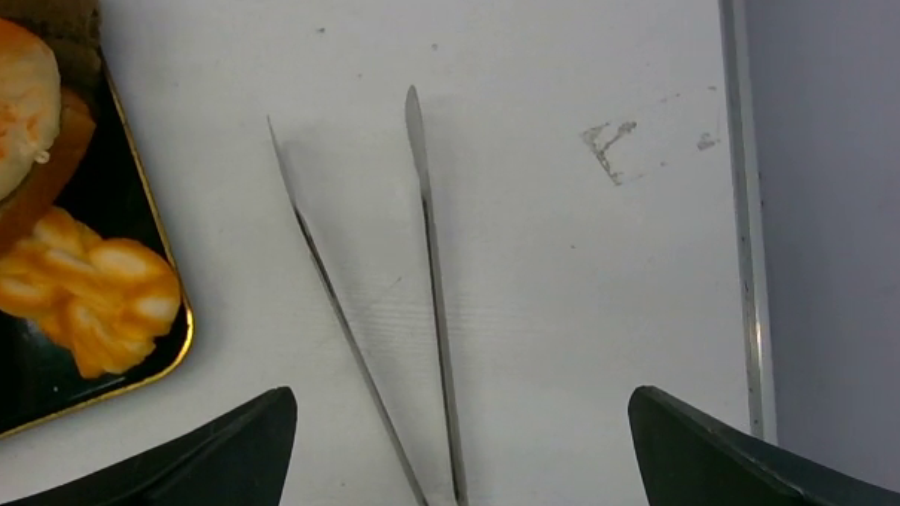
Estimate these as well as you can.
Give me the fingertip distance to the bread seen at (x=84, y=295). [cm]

roughly 26 cm

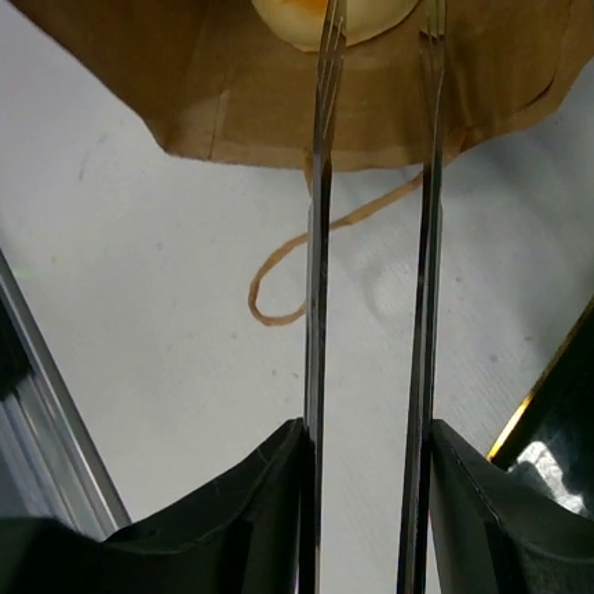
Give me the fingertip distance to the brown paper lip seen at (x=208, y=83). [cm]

roughly 17 cm

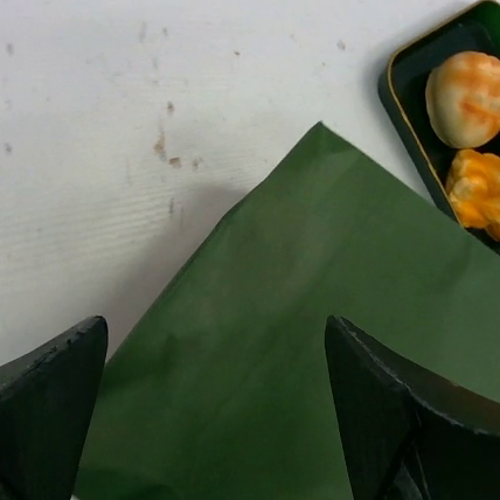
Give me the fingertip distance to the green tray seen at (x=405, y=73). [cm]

roughly 34 cm

